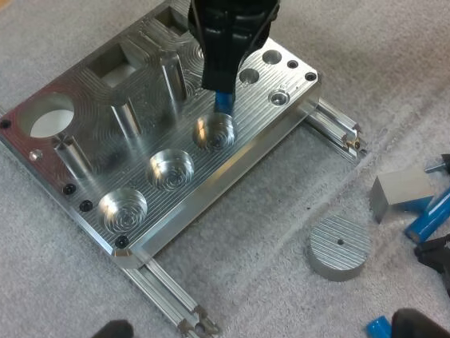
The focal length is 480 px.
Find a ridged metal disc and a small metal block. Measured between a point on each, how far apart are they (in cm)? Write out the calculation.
Ridged metal disc: at (339, 252), depth ≈ 39.7 cm
Small metal block: at (403, 189), depth ≈ 40.9 cm
Gap in the image plane ≈ 7.5 cm
Depth gap = 40.9 − 39.7 = 1.2 cm
Straight-line distance = √(gap in the image plane² + depth gap²) = √(7.5² + 1.2²) = 7.6 cm
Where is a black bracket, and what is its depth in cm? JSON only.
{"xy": [448, 255], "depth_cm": 40.9}
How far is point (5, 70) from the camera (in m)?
0.541
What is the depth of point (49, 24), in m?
0.570
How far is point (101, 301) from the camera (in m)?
0.416
